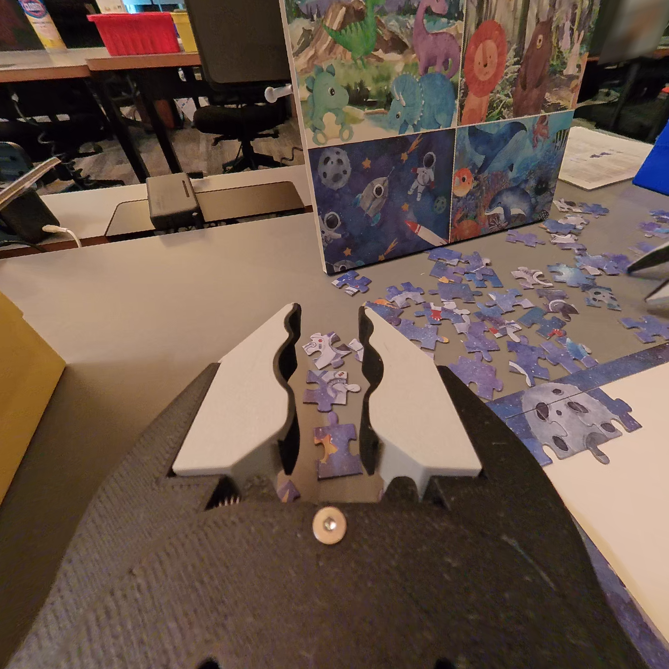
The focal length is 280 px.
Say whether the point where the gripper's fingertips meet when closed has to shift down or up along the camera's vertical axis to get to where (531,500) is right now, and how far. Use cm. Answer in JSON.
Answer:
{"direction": "down", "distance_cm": 4.9}

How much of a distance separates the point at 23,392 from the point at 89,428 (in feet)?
0.144

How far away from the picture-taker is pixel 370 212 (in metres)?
0.275

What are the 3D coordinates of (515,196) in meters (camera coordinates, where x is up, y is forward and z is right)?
(0.161, 0.326, 0.210)

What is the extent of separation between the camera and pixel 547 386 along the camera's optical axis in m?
0.204

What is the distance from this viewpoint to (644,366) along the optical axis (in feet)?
0.701

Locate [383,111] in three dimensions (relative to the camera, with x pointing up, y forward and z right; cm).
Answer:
(19.2, 24.1, 4.2)

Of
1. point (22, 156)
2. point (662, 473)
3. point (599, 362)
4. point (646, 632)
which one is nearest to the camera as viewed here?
point (646, 632)

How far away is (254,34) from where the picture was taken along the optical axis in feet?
0.698

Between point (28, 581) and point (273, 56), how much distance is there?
1.197 feet

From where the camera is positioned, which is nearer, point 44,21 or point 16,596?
point 16,596

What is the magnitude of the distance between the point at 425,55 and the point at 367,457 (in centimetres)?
31.6

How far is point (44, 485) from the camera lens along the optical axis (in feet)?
0.545

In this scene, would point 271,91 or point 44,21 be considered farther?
point 44,21

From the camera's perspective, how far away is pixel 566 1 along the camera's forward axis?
0.251m

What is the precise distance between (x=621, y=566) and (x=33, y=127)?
1.937 metres

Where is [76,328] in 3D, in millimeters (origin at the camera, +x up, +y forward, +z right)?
(6, 249, -229)

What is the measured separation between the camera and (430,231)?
0.308 meters

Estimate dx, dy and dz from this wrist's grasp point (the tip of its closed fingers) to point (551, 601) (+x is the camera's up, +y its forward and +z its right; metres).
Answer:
(-0.054, -0.111, 0.032)

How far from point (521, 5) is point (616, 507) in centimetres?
38.7

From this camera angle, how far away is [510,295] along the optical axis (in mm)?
267

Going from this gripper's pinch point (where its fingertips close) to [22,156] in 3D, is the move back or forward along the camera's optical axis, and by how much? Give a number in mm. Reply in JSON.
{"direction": "forward", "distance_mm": 166}

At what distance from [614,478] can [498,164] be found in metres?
0.300

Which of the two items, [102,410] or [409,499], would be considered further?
[102,410]

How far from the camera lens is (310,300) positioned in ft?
0.882

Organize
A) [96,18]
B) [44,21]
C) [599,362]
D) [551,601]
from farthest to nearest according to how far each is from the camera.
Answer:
[44,21], [96,18], [599,362], [551,601]

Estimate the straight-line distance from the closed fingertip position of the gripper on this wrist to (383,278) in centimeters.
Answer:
15.1
